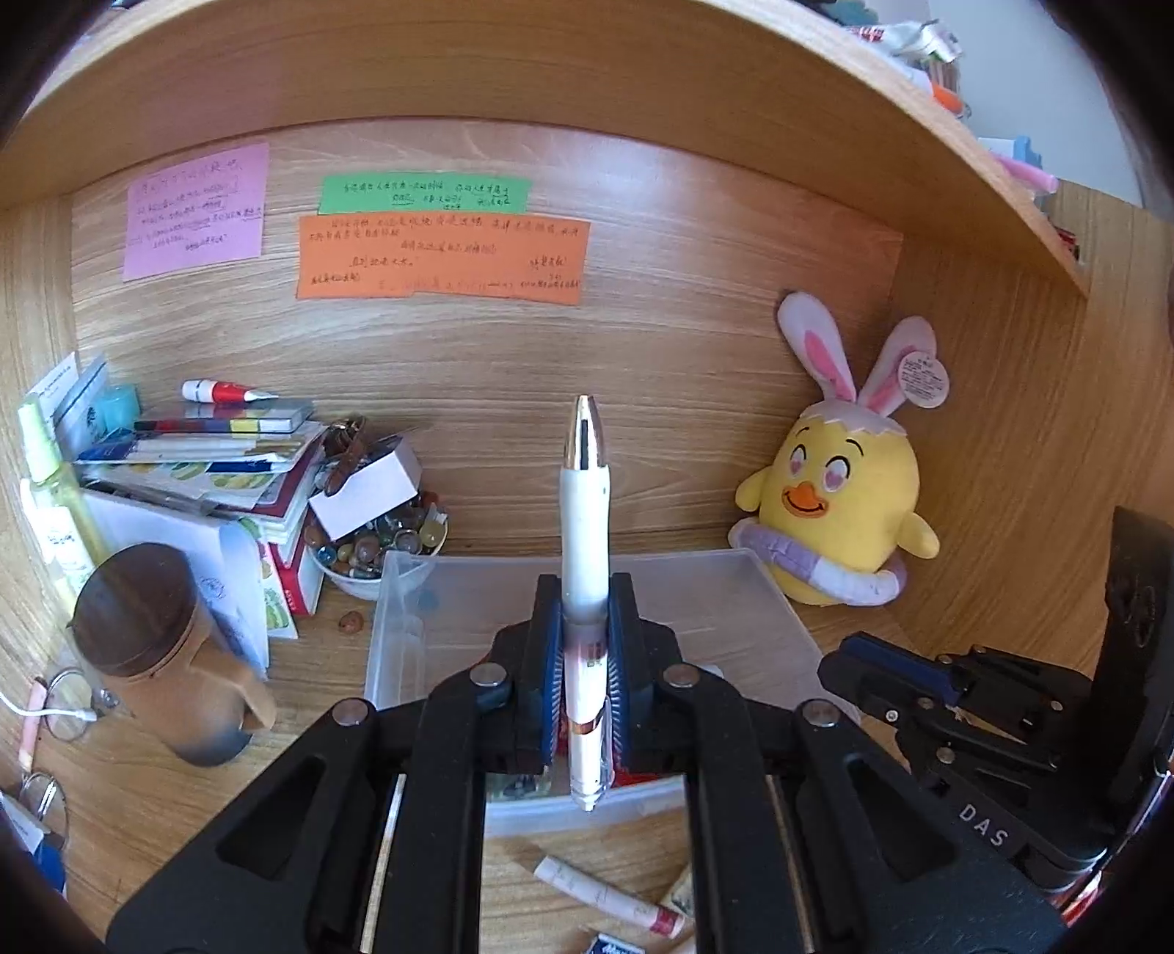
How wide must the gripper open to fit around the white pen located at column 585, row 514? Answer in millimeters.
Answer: 11 millimeters
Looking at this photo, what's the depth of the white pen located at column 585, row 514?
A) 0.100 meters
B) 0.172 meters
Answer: A
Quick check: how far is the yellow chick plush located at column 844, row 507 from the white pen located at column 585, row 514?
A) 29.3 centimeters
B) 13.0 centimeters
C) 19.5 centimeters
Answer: A
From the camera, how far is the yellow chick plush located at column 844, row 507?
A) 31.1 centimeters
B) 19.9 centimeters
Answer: A
